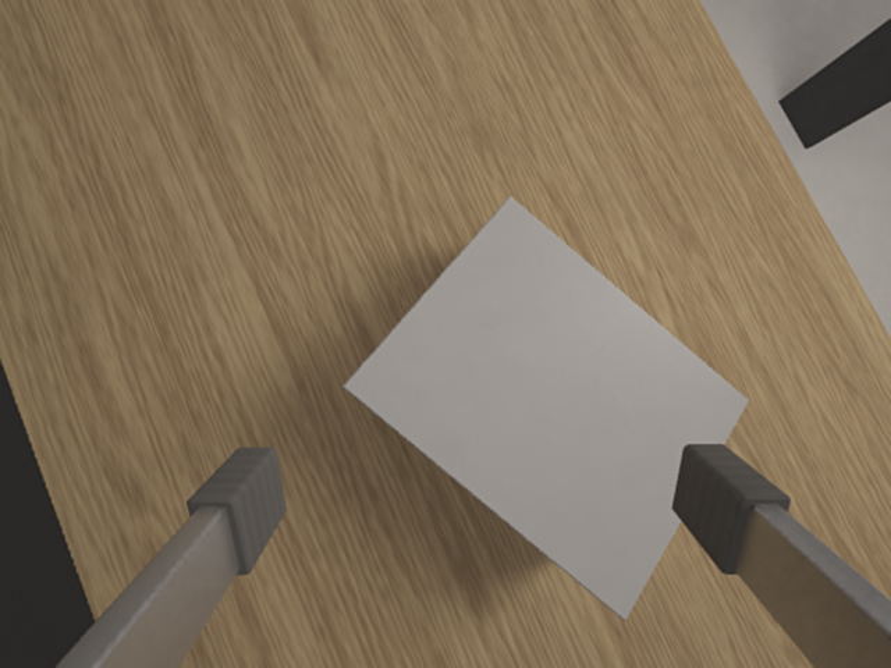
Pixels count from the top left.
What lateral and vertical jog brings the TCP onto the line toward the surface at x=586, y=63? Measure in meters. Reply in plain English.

Just 0.12 metres right and 0.20 metres up.

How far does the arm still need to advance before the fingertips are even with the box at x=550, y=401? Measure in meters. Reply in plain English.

About 0.11 metres along the axis.

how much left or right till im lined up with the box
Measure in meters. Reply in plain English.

It comes to 0.05 metres right.

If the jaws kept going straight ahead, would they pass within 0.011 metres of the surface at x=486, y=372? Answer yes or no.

no

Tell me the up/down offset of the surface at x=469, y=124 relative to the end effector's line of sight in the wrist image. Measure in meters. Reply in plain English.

Around 0.14 metres up, I think.

